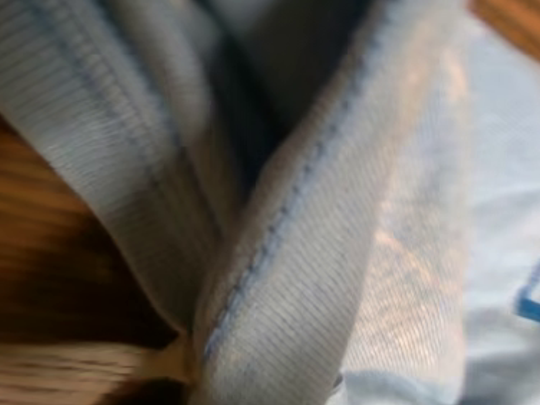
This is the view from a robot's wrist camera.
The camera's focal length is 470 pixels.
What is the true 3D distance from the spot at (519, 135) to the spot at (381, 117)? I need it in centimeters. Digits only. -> 4.7
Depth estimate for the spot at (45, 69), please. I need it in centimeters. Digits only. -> 6.9
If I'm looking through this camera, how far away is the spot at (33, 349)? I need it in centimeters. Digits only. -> 8.6
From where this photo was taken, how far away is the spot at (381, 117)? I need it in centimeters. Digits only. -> 8.0
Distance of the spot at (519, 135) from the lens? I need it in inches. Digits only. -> 4.2
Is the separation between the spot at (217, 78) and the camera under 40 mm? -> No
